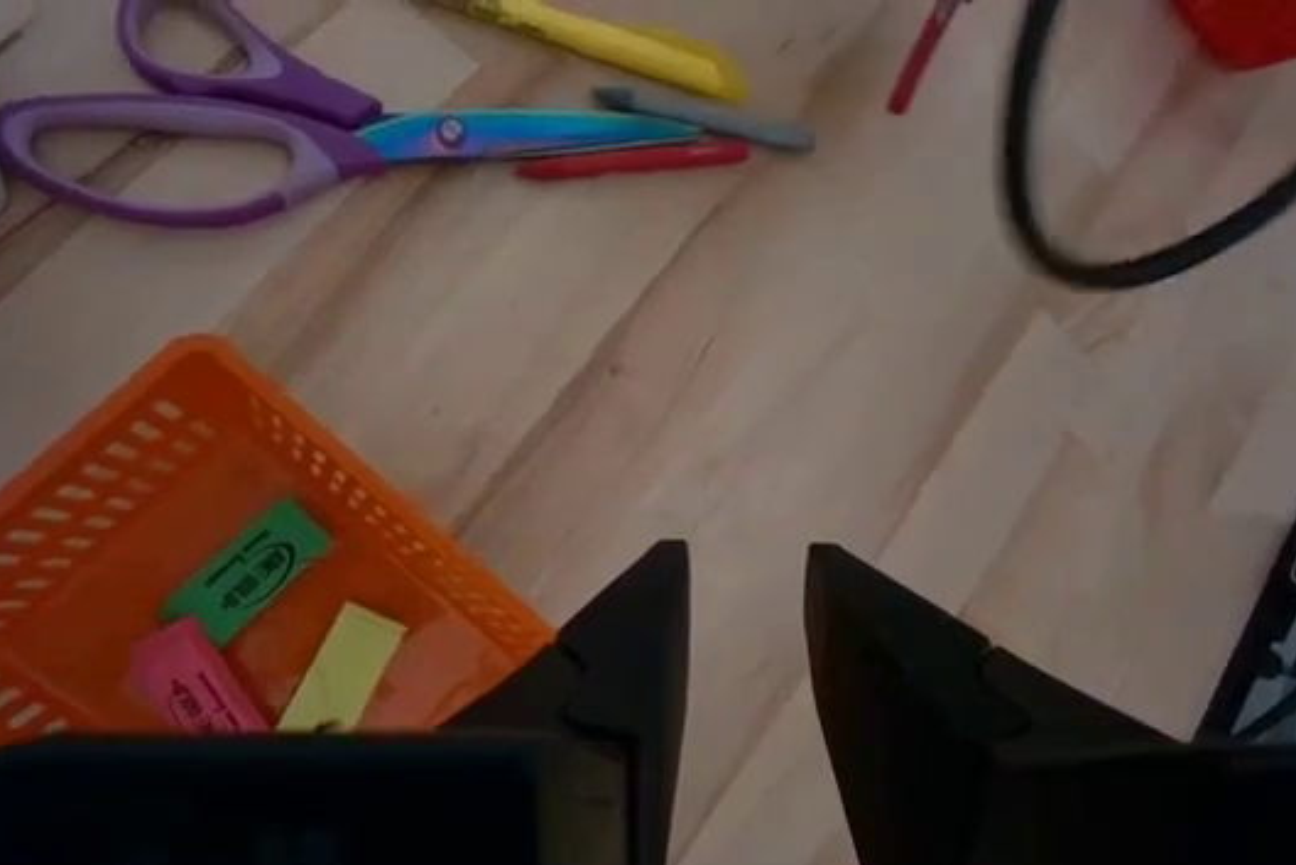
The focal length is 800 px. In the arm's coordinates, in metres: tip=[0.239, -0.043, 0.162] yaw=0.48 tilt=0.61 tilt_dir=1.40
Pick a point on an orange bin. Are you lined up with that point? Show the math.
Orange bin: at (189, 442)
Spot straight below the gripper: (515, 565)
Gap right in the image ≈ -0.095 m
Gap up in the image ≈ 0.035 m
Image right, in the arm's axes = (cos(yaw), sin(yaw)) = (cos(0.48), sin(0.48)) = (0.887, 0.462)
Image up, in the arm's axes = (-sin(yaw), cos(yaw)) = (-0.462, 0.887)
Move = gap right × image right + gap up × image up = -0.095 × (0.887, 0.462) + 0.035 × (-0.462, 0.887) = (-0.100, -0.013) m
Goal = tip + move = (0.239, -0.043) + (-0.100, -0.013) = (0.139, -0.056) m
Length of the move = √((-0.100)² + (-0.013)²) = 0.101 m
Lined up (within 0.02 m)? 0.101 ≥ 0.02, so no
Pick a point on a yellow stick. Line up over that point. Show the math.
Yellow stick: at (606, 45)
Spot straight below the gripper: (515, 565)
Gap right in the image ≈ 0.023 m
Gap up in the image ≈ 0.182 m
Image right, in the arm's axes = (cos(yaw), sin(yaw)) = (cos(0.48), sin(0.48)) = (0.887, 0.462)
Image up, in the arm's axes = (-sin(yaw), cos(yaw)) = (-0.462, 0.887)
Move = gap right × image right + gap up × image up = 0.023 × (0.887, 0.462) + 0.182 × (-0.462, 0.887) = (-0.064, 0.172) m
Goal = tip + move = (0.239, -0.043) + (-0.064, 0.172) = (0.175, 0.129) m
Length of the move = √((-0.064)² + 0.172²) = 0.184 m
Already lined up (within 0.02 m)? 0.184 ≥ 0.02, so no
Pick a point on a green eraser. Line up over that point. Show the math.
Green eraser: at (246, 577)
Spot straight below the gripper: (515, 565)
Gap right in the image ≈ -0.079 m
Gap up in the image ≈ -0.003 m
Image right, in the arm's axes = (cos(yaw), sin(yaw)) = (cos(0.48), sin(0.48)) = (0.887, 0.462)
Image up, in the arm's axes = (-sin(yaw), cos(yaw)) = (-0.462, 0.887)
Move = gap right × image right + gap up × image up = -0.079 × (0.887, 0.462) + (-0.003) × (-0.462, 0.887) = (-0.069, -0.039) m
Goal = tip + move = (0.239, -0.043) + (-0.069, -0.039) = (0.170, -0.082) m
Length of the move = √((-0.069)² + (-0.039)²) = 0.079 m
Already lined up (within 0.02 m)? 0.079 ≥ 0.02, so no
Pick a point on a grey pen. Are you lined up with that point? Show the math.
Grey pen: at (704, 118)
Spot straight below the gripper: (515, 565)
Gap right in the image ≈ 0.061 m
Gap up in the image ≈ 0.162 m
Image right, in the arm's axes = (cos(yaw), sin(yaw)) = (cos(0.48), sin(0.48)) = (0.887, 0.462)
Image up, in the arm's axes = (-sin(yaw), cos(yaw)) = (-0.462, 0.887)
Move = gap right × image right + gap up × image up = 0.061 × (0.887, 0.462) + 0.162 × (-0.462, 0.887) = (-0.021, 0.172) m
Goal = tip + move = (0.239, -0.043) + (-0.021, 0.172) = (0.218, 0.129) m
Length of the move = √((-0.021)² + 0.172²) = 0.173 m
Lined up (within 0.02 m)? 0.173 ≥ 0.02, so no
